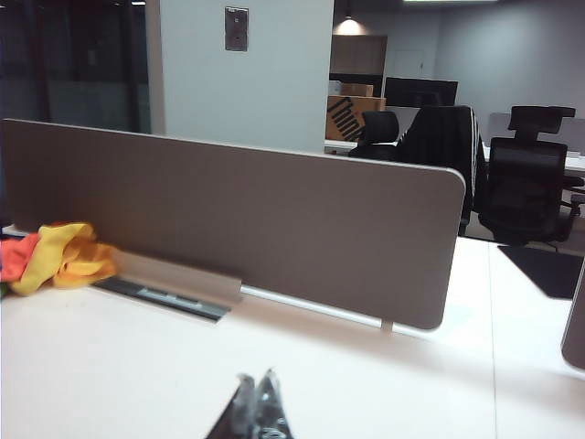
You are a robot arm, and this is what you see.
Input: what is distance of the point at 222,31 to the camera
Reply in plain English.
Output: In this image, the depth of the point at 222,31 is roughly 2.38 meters.
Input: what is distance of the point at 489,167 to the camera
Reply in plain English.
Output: In this image, the depth of the point at 489,167 is roughly 2.93 meters.
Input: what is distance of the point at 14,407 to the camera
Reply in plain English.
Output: In this image, the depth of the point at 14,407 is roughly 0.60 meters.
